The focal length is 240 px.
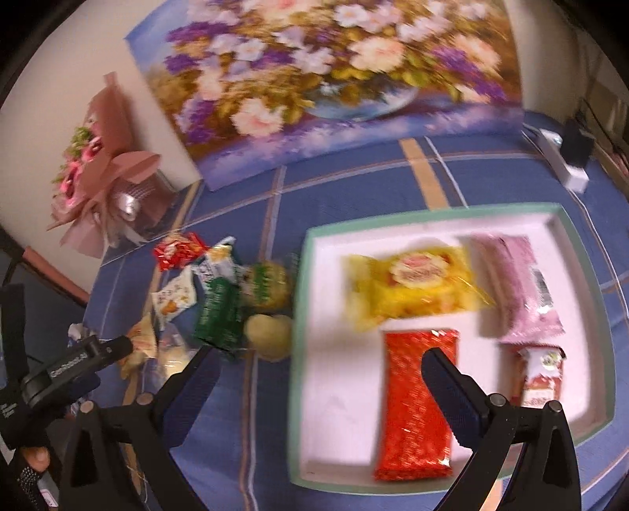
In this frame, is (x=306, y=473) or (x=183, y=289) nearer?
(x=306, y=473)

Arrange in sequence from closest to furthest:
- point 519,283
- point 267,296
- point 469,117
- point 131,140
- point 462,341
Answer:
point 519,283 → point 462,341 → point 267,296 → point 469,117 → point 131,140

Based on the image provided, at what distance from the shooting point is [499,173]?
0.762 feet

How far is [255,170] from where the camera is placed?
1.252ft

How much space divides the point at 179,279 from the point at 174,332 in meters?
0.099

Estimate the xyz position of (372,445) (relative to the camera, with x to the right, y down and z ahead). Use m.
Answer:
(0.042, 0.132, 0.152)

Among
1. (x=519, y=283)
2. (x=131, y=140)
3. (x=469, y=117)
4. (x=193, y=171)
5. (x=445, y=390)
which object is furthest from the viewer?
(x=193, y=171)

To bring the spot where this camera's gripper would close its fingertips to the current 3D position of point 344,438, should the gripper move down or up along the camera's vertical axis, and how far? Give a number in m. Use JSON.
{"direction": "down", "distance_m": 0.093}

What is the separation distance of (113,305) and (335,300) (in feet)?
1.597

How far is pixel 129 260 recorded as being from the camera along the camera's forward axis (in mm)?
434

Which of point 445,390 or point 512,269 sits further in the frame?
point 512,269

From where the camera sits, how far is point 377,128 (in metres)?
0.308

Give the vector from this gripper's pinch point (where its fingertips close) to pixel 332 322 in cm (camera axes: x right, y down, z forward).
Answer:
(1.1, 0.5, 8.6)

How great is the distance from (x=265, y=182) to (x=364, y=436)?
0.369m

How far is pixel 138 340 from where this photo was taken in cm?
24.8

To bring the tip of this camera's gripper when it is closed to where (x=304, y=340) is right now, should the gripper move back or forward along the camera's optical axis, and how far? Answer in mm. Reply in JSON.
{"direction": "forward", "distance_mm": 65}

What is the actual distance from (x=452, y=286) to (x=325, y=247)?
0.137 metres

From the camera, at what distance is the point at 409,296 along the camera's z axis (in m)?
0.158

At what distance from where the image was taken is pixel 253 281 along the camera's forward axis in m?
0.242

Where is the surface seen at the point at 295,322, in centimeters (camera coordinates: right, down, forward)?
(-1.9, 3.7, 19.5)

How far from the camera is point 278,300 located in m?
0.229

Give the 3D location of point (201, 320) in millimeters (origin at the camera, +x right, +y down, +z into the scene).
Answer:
(-115, 43, 215)

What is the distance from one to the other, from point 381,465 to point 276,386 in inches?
4.60

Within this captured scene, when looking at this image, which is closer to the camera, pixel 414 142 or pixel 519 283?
pixel 519 283

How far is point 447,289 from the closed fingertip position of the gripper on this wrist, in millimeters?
94

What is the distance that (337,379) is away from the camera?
18.8 centimetres

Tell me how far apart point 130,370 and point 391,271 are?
37.0cm
